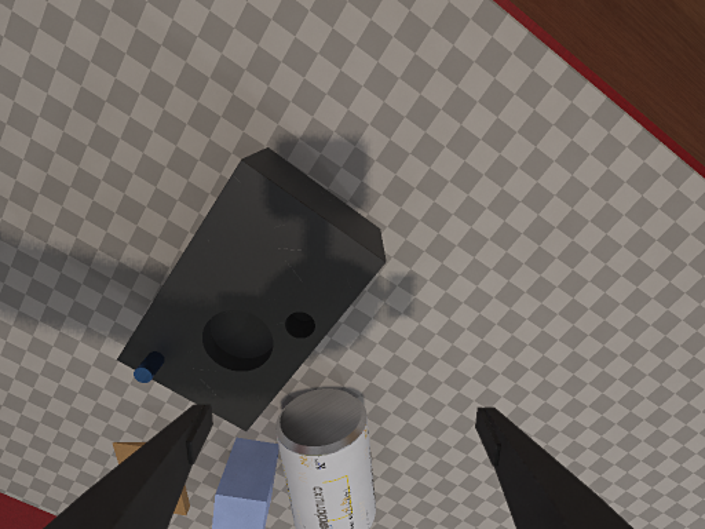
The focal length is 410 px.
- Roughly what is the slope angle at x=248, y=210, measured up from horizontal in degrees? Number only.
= 0
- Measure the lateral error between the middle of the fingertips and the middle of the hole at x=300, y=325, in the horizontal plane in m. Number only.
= 0.052
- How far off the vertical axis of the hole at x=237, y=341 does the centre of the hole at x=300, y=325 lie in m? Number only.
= 0.043
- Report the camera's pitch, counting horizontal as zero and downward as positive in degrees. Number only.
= 69
